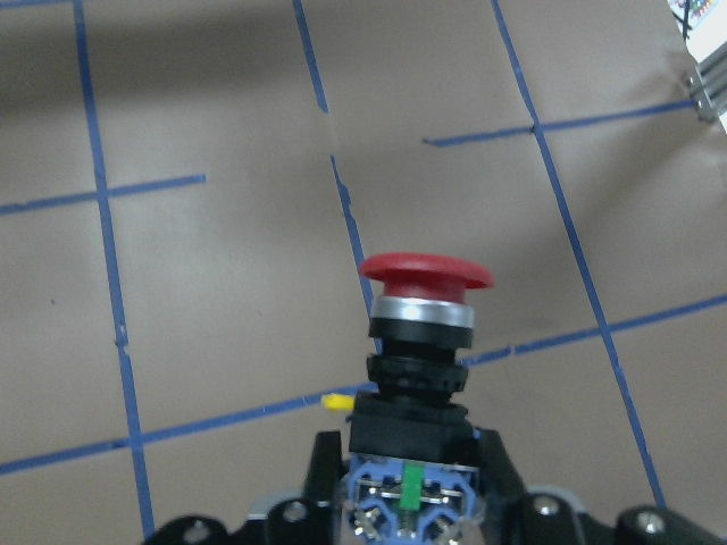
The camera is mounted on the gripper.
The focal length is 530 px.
How far from the camera would you say the point at (x=3, y=301) is, in centimetres?
=> 49.4 centimetres.
Is the point at (x=240, y=480) in excess of 20 centimetres from the lens? Reply YES or NO.
=> YES.
please estimate depth for the point at (x=113, y=65)
In centimetres, please.
=> 56.6 centimetres.
Estimate depth: the point at (x=477, y=45). In centimetres, please.
=> Close to 62.9 centimetres.
